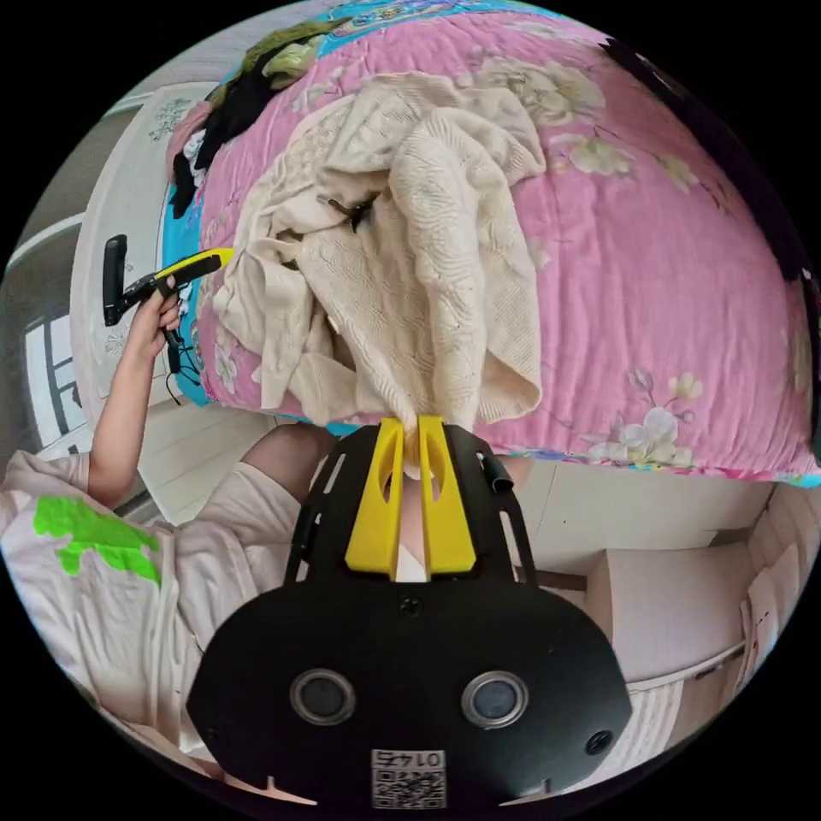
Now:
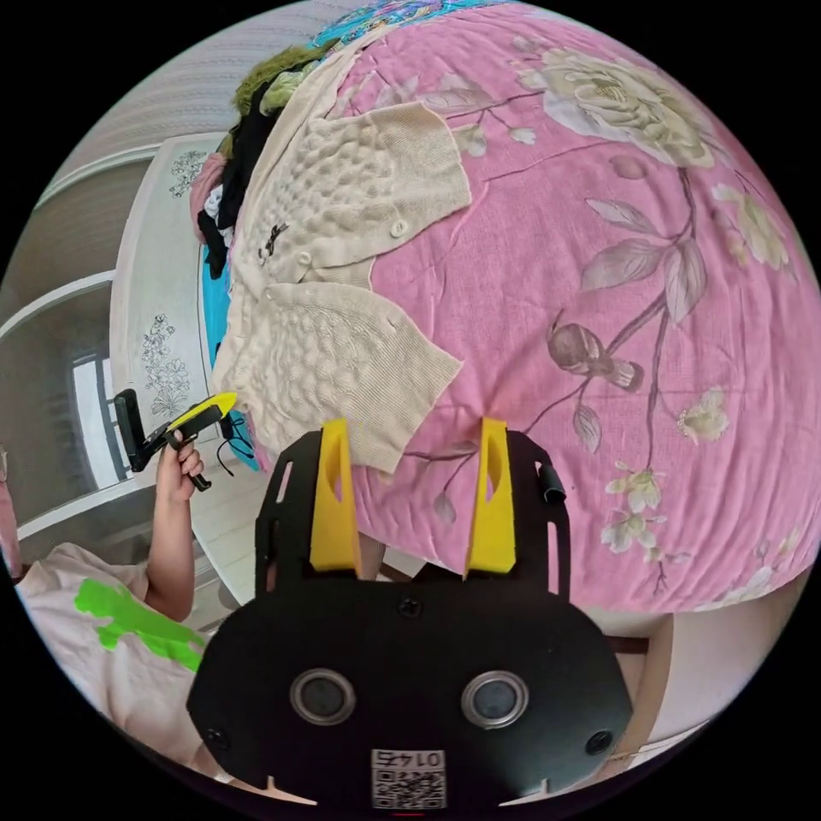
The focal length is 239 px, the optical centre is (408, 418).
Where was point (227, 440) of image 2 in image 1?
[174, 373]
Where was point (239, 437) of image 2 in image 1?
[188, 365]
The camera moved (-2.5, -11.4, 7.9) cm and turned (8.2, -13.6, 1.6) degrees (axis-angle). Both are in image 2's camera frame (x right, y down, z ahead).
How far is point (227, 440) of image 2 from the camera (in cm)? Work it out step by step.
In image 1: (174, 373)
Lens distortion: too large to triangulate
Depth ≈ 73.4 cm
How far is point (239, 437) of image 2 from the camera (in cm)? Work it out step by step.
In image 1: (188, 365)
Lens distortion: too large to triangulate
Depth ≈ 64.2 cm
